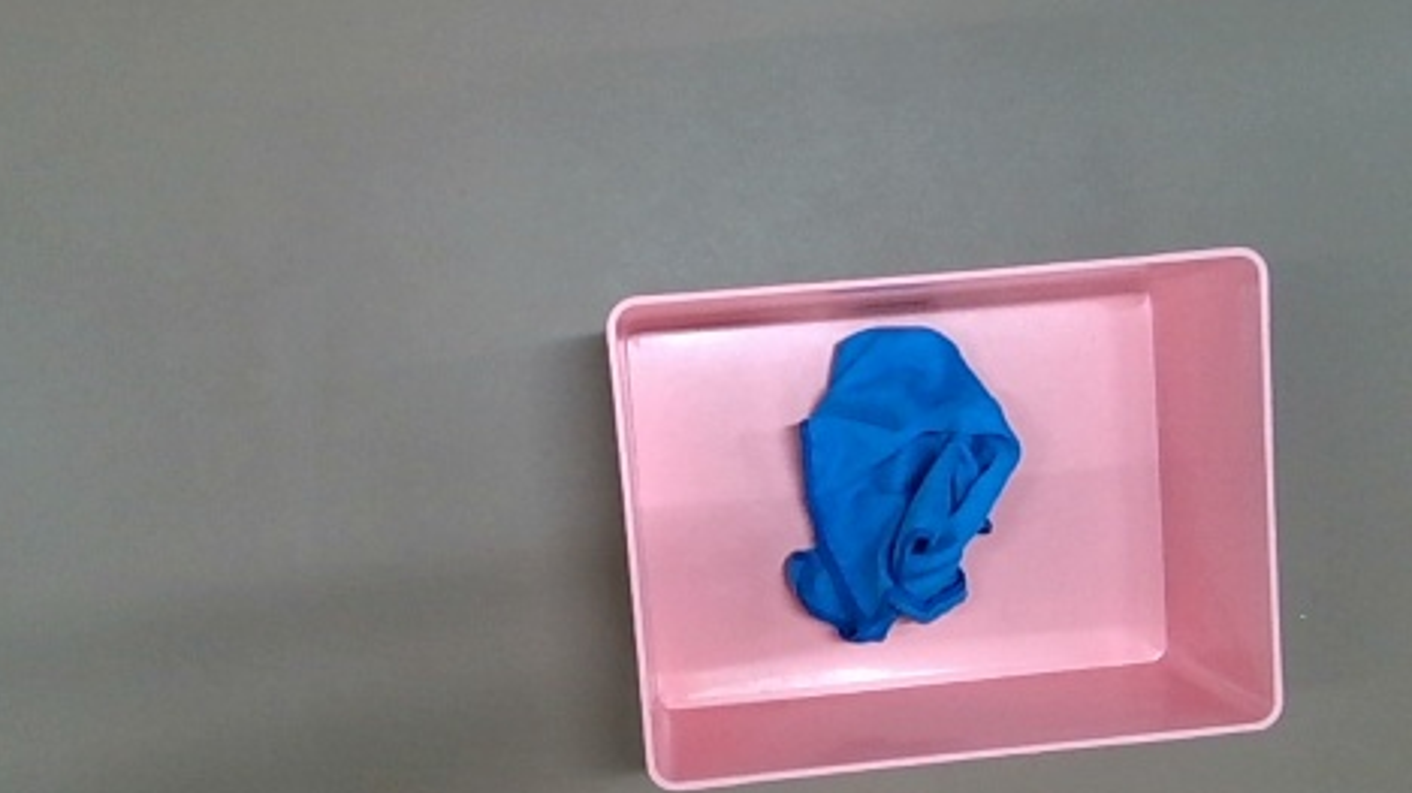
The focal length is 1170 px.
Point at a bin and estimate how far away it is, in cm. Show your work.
Location: (1214, 511)
Edges: (629, 546), (1270, 494)
Span in the image = √((1270 - 629)² + (546 - 494)²) = 643 px
Physical span ≈ 33.2 cm
Distance = focal length · physical span / span in the image = 1170 · 33.2 / 643 = 60.4 cm
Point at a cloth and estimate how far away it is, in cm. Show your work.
Location: (897, 486)
Edges: (835, 628), (950, 342)
Span in the image = √((950 - 835)² + (628 - 342)²) = 308 px
Physical span ≈ 16.8 cm
Distance = focal length · physical span / span in the image = 1170 · 16.8 / 308 = 63.8 cm
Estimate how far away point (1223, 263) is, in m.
0.576
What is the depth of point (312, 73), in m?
0.628
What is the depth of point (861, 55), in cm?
63.9
